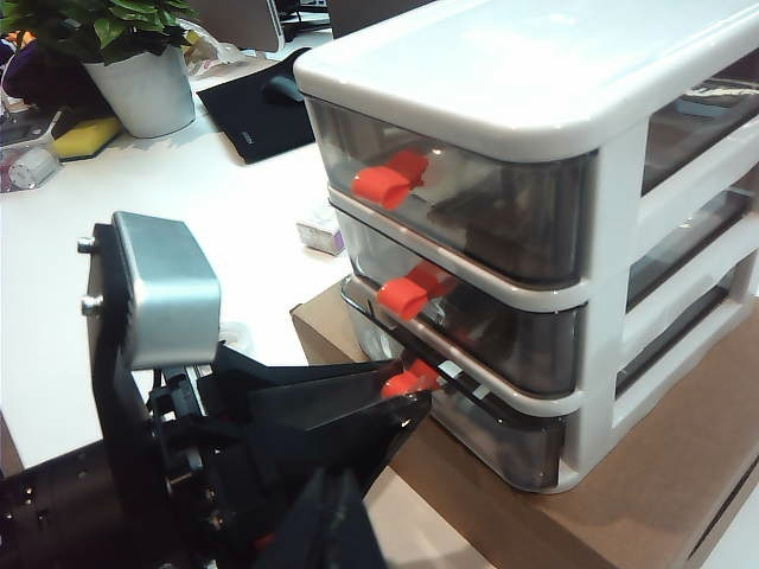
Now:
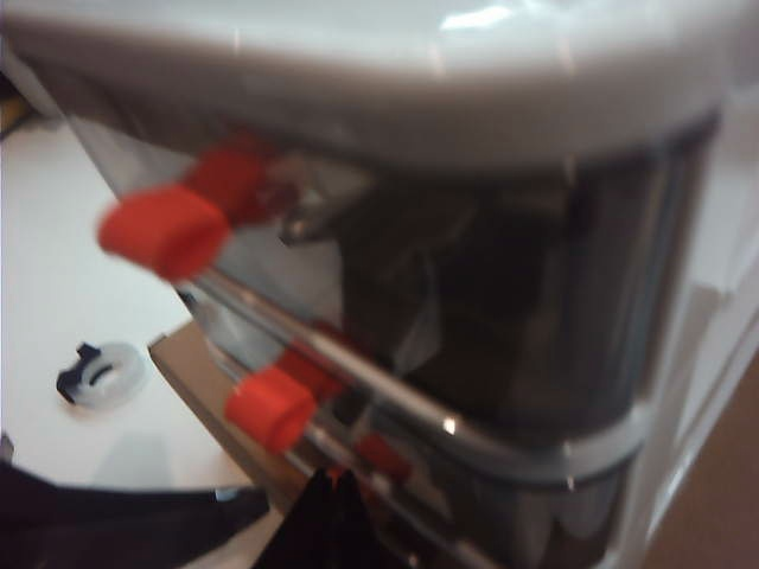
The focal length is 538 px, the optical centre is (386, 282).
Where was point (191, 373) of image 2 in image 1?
[327, 324]
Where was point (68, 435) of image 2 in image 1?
hidden
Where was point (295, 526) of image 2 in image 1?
on the gripper
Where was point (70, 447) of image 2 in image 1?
hidden
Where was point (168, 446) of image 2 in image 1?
hidden
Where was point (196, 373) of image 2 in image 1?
[331, 325]
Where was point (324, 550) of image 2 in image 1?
on the gripper
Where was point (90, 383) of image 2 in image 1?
hidden
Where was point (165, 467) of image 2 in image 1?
hidden
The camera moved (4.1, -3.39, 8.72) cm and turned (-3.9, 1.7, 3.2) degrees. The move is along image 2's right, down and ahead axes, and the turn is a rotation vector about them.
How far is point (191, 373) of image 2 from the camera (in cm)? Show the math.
In image 1: (327, 324)
Lens distortion: small
Corrected for the turn = (327, 324) rotated by (3.9, -1.7, -3.2) degrees = (312, 291)
Shift in x = 312 - 191 = 121 px
Pixels from centre = 312 - 386 = -74 px
Depth = (focal length * move right - pixels from centre * move ahead) / shift = (538 * 4.1 - (-74) * 8.72) / 121 = (2205.8 - (-645.28)) / 121 = 2851.08 / 121 = 23.6 cm
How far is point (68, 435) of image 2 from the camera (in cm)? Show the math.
In image 1: hidden, so can't triangulate
Depth by eye: about 33.9 cm
